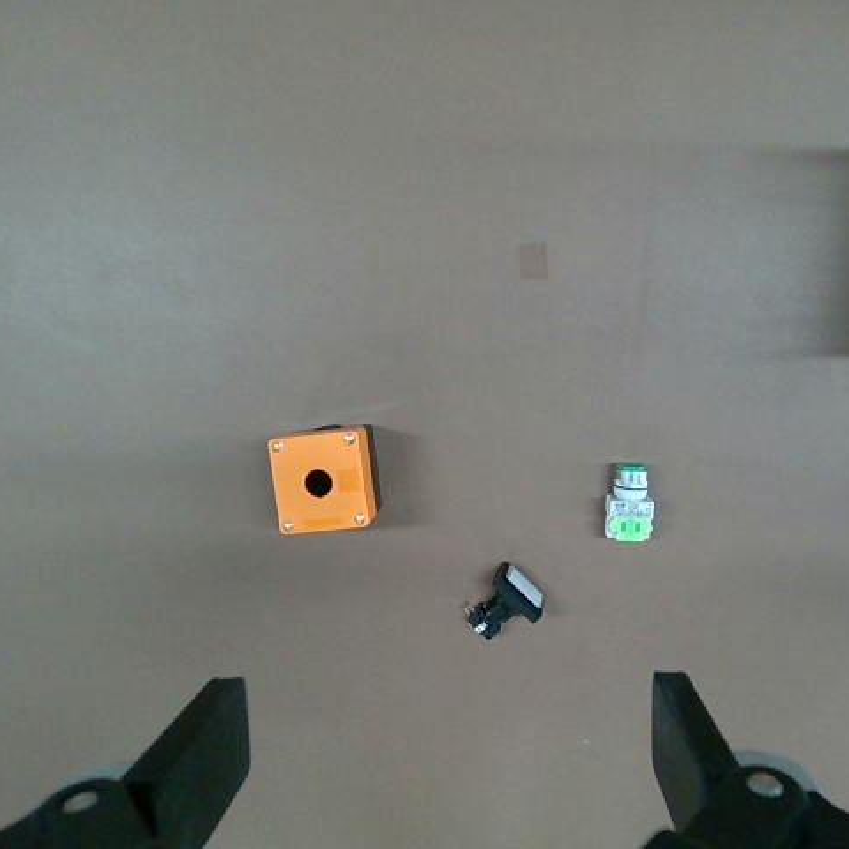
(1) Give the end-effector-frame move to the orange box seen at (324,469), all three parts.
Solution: Go 125 mm left, 0 mm up and 373 mm forward.
